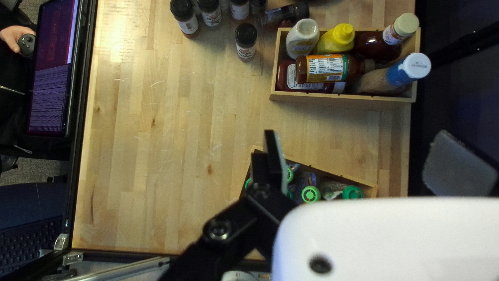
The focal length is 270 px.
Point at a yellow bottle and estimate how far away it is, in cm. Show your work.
Pixel: (335, 43)
Opposite edges: (318, 40), (354, 36)
Apparent size = sqrt((354 - 318)^2 + (40 - 36)^2) = 36 px
Real size: about 6.7 cm
Depth = focal length * real size / apparent size = 270 * 6.7 / 36 = 50.2 cm
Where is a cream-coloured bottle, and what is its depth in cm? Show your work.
Pixel: (302, 38)
Opposite edges: (289, 56), (315, 21)
Apparent size = sqrt((315 - 289)^2 + (56 - 21)^2) = 44 px
Real size: about 9.0 cm
Depth = focal length * real size / apparent size = 270 * 9.0 / 44 = 55.2 cm
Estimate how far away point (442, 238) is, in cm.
7.4
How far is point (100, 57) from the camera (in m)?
0.653
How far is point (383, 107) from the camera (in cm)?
59.3
